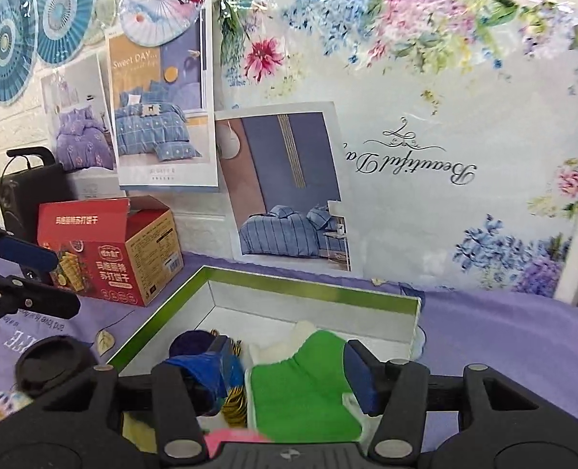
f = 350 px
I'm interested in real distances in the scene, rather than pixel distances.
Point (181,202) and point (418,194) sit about 35.4 cm from each other.
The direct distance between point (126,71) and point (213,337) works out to 41.4 cm.
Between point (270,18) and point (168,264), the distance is 39.3 cm.
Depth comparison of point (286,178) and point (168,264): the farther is point (168,264).
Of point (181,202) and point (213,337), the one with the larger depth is point (181,202).
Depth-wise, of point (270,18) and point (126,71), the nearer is point (270,18).
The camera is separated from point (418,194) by 40.5 cm.
